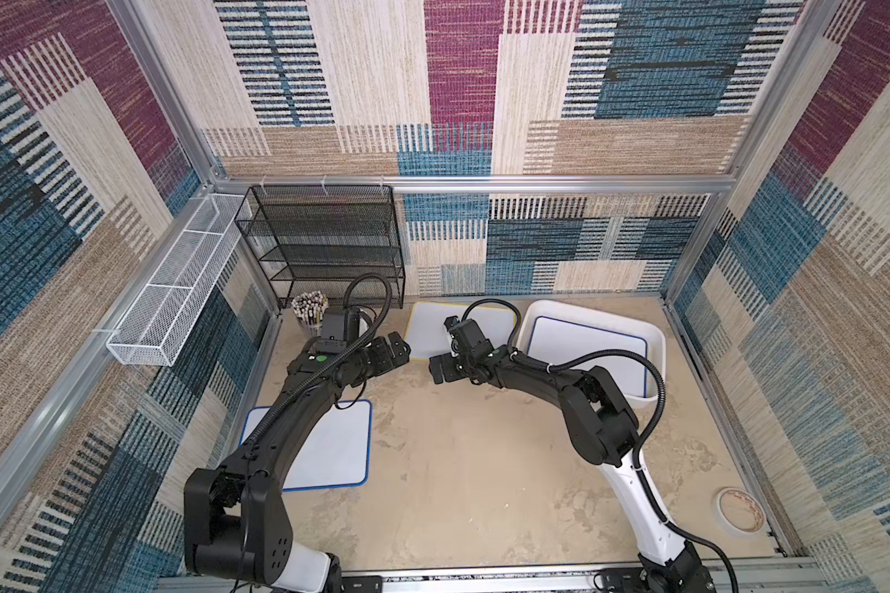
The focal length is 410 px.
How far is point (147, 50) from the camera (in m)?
0.735
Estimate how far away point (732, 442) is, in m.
0.990
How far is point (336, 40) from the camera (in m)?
0.743
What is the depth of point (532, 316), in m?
1.118
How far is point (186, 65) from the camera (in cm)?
78.0
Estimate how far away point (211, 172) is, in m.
0.916
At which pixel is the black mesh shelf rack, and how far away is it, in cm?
(340, 241), 110.8 cm
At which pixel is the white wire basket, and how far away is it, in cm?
(155, 330), 71.4 cm
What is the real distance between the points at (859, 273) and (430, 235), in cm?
86.7
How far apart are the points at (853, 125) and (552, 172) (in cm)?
51.9
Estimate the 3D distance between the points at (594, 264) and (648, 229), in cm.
16.7
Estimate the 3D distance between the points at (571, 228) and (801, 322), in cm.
54.3
